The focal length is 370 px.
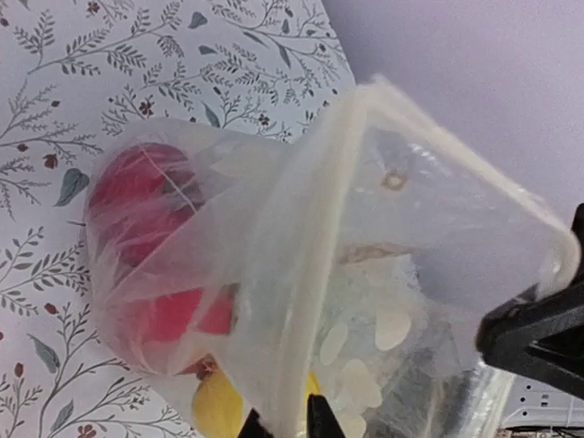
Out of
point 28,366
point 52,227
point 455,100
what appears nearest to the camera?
point 28,366

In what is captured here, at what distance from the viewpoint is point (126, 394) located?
9.09 inches

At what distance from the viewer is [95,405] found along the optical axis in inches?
8.35

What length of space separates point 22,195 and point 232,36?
0.922ft

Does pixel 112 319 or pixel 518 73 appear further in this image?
pixel 518 73

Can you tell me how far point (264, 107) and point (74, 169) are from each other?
0.724 feet

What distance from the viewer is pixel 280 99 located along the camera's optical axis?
414 mm

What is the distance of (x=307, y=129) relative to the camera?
17.26 inches

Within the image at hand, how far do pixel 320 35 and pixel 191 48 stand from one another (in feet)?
0.81

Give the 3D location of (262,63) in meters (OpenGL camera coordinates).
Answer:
(-0.034, 0.182, -0.402)

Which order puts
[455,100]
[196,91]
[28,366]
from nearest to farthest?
[28,366] → [196,91] → [455,100]

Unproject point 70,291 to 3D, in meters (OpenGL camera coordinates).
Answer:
(-0.155, -0.050, -0.219)

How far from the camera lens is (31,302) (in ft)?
0.65

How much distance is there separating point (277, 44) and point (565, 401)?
57.2cm

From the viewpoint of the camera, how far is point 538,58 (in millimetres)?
410

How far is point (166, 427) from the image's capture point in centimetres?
24.6

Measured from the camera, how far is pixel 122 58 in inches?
10.86

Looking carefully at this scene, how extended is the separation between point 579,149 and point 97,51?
1.978ft

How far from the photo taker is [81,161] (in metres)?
0.24

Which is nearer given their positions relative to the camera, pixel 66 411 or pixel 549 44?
pixel 66 411

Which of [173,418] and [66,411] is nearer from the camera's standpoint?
[66,411]

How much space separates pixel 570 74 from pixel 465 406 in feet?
1.66

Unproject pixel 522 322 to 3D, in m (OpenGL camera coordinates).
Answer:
(0.074, -0.033, -0.098)
